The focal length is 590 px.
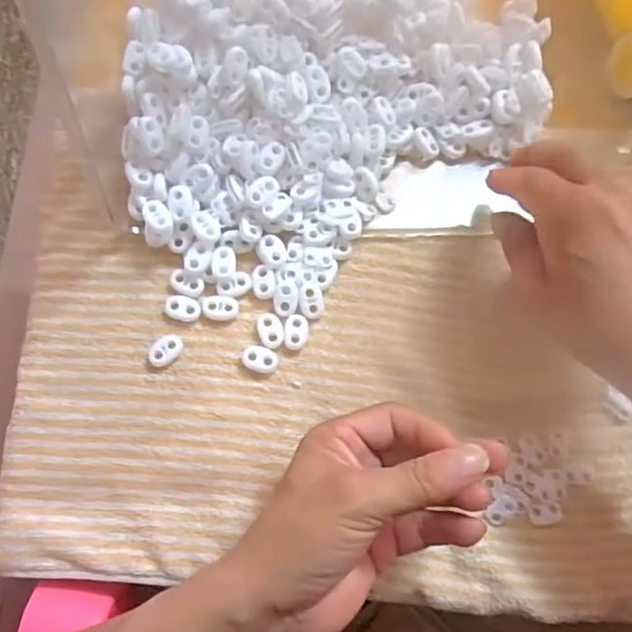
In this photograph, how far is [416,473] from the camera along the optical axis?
0.267m

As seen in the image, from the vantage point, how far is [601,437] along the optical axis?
1.226 ft

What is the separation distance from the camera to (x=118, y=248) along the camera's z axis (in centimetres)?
37.8

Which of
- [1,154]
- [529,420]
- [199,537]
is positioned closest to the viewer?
[199,537]

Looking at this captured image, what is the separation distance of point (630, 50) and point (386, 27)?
17.2 cm

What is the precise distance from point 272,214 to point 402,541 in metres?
0.205

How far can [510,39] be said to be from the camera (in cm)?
41.1

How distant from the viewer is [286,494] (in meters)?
0.274

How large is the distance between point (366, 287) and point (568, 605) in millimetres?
218

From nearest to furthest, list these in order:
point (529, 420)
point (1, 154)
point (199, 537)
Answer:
point (199, 537), point (529, 420), point (1, 154)

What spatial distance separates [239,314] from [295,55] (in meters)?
0.164

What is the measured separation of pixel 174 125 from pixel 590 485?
1.089 feet

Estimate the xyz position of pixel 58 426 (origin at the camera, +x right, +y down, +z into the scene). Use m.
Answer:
(-0.157, 0.067, 0.340)

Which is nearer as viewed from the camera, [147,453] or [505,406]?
[147,453]

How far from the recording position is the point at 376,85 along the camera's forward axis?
397mm

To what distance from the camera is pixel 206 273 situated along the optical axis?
37.2 centimetres

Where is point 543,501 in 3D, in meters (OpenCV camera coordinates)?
(0.132, 0.111, 0.355)

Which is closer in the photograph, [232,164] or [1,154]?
[232,164]

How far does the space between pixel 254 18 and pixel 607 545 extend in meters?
0.377

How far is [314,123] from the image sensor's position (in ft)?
1.255

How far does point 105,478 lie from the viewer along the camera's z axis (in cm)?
33.2

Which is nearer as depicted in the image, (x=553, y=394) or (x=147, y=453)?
(x=147, y=453)

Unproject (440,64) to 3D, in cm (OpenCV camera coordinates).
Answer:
(7.8, -16.1, 40.4)
